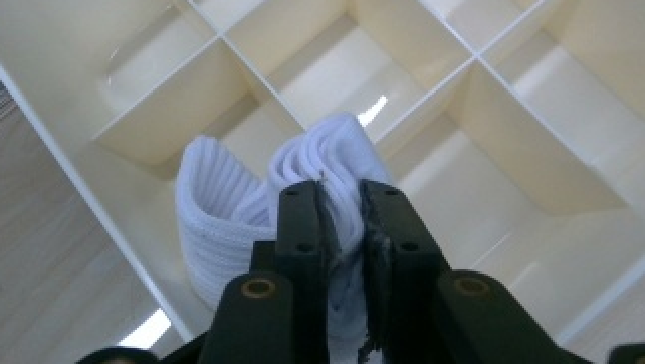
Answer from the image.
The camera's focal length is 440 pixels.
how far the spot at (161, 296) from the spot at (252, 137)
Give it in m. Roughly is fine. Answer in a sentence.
The 3D distance between the spot at (161, 296) and the spot at (252, 137) comes to 0.10 m.

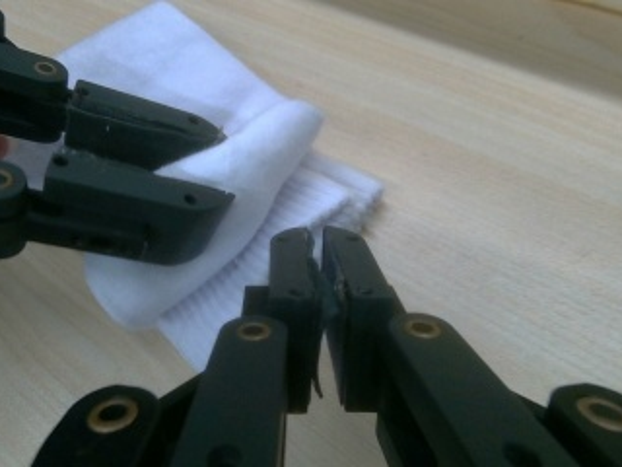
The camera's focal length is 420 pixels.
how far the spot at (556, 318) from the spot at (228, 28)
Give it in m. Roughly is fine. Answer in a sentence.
The 3D distance between the spot at (556, 318) and the spot at (228, 28) comes to 0.16 m.

